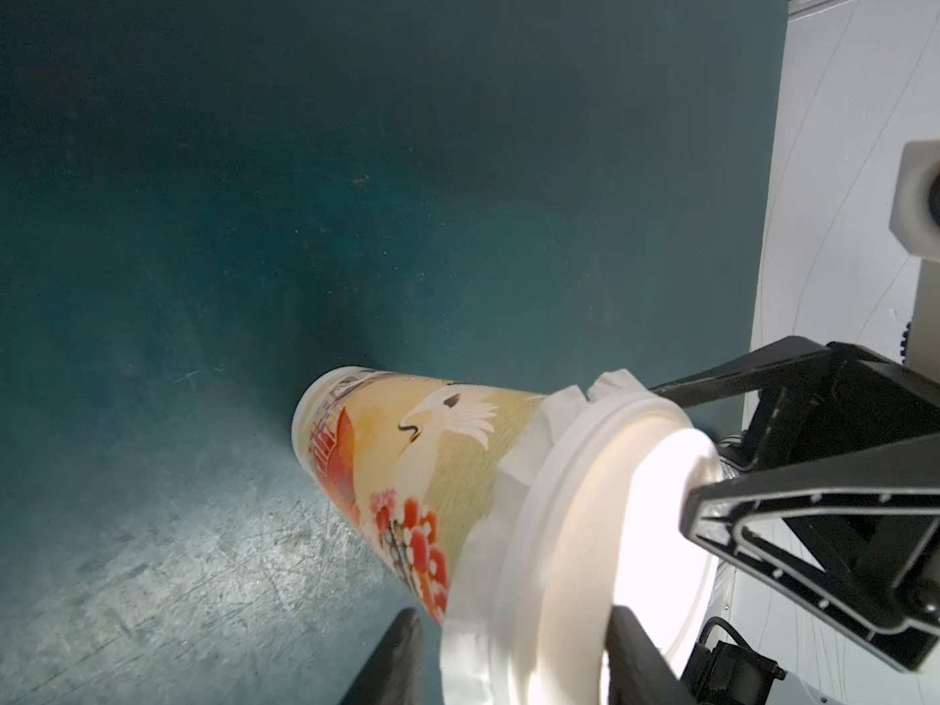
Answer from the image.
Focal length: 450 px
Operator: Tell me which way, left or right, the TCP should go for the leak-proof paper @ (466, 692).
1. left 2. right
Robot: 1. left
